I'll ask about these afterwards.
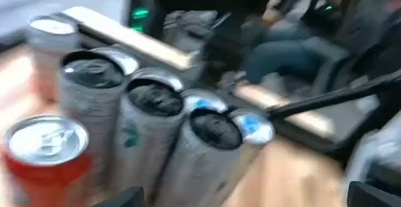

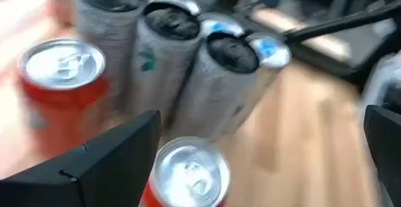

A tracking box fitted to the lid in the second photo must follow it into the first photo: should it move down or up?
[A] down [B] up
A
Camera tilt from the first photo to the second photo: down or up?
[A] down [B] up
A
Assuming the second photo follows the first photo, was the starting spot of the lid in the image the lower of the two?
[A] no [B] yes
B
